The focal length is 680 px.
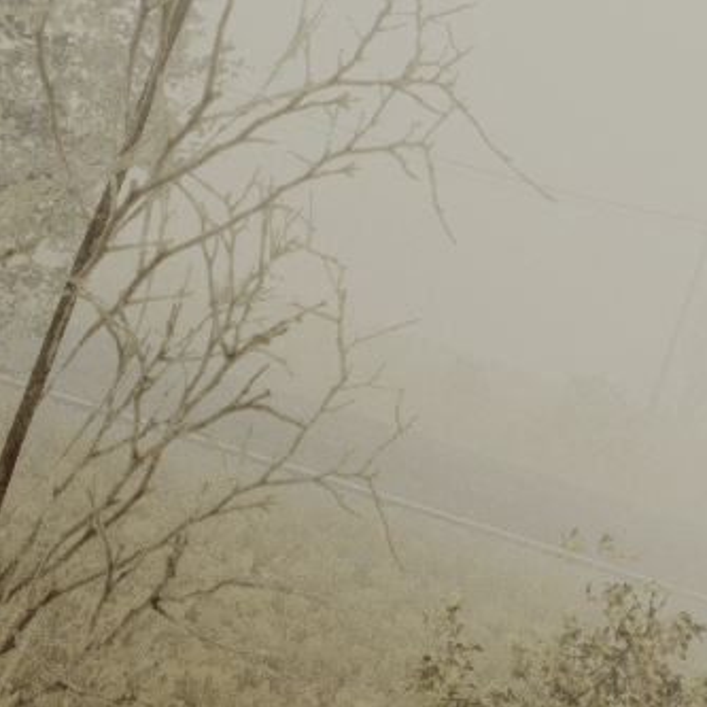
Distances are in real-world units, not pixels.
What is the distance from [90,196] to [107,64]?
13.4ft

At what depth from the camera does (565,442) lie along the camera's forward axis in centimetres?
3185

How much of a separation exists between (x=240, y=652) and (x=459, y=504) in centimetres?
1684

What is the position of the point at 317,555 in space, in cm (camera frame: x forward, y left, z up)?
(1466, 69, -417)

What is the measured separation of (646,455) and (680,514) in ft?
11.2

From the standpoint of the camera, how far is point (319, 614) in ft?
41.7

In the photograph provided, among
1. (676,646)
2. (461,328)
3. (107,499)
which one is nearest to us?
(107,499)

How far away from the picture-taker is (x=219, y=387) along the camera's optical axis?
76.1 feet

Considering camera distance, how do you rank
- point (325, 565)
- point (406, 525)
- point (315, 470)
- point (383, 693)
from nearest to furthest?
point (383, 693), point (325, 565), point (406, 525), point (315, 470)

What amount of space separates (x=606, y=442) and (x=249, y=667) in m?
23.9

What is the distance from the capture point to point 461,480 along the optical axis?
21682 mm

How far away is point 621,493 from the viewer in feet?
88.2

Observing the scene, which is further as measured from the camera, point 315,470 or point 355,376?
point 355,376

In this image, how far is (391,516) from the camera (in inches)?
698

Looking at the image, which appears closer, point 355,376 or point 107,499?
point 107,499

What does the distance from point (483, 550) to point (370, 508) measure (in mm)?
3097

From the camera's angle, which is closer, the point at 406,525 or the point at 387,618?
the point at 387,618

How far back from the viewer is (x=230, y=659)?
35.1 feet

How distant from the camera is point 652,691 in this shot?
666 centimetres

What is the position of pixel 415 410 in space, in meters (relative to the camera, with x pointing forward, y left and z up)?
(29.00, -2.72, -2.37)

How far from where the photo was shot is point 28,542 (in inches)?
180
